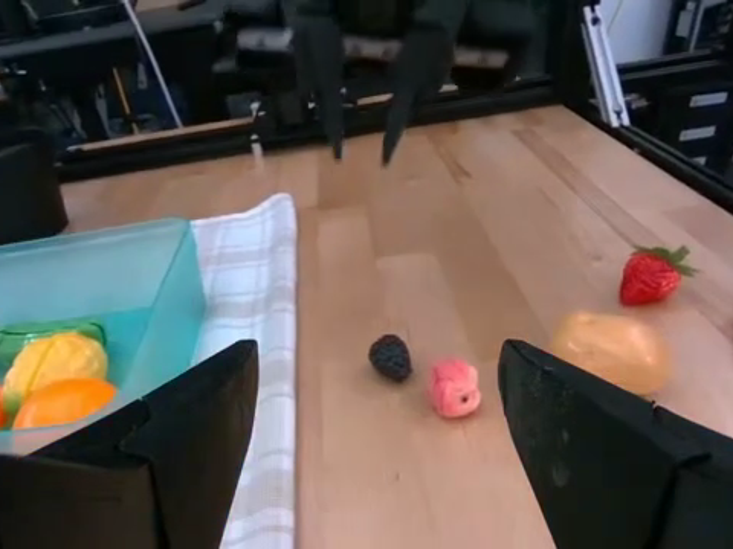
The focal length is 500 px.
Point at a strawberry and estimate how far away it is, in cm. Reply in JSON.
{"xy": [657, 269], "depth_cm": 29.9}
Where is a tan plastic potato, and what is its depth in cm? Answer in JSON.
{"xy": [610, 343], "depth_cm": 24.4}
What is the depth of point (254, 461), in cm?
24.8
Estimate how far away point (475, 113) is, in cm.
65.1
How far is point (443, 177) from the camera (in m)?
0.511
